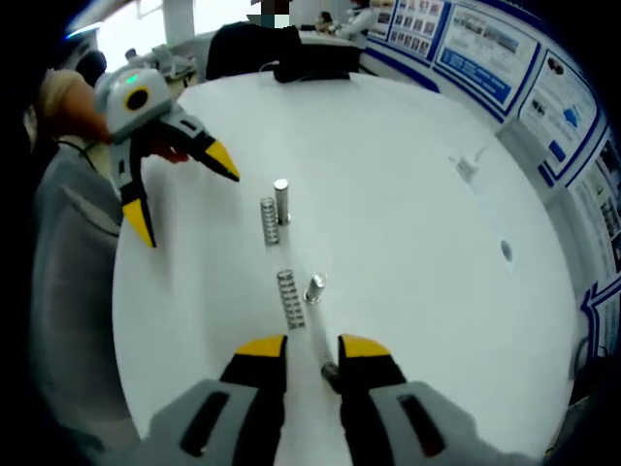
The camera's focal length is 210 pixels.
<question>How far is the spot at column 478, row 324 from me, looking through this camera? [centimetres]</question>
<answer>Its depth is about 18.2 centimetres.</answer>
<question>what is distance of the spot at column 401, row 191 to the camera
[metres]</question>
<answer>Depth: 0.262 metres.</answer>
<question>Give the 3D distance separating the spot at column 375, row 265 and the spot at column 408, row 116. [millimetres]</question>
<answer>roughly 409 millimetres</answer>
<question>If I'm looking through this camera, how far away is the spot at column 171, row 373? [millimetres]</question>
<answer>About 130 millimetres.</answer>
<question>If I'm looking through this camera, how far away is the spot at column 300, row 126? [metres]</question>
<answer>Close to 0.311 metres.</answer>
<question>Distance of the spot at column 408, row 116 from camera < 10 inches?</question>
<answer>No</answer>
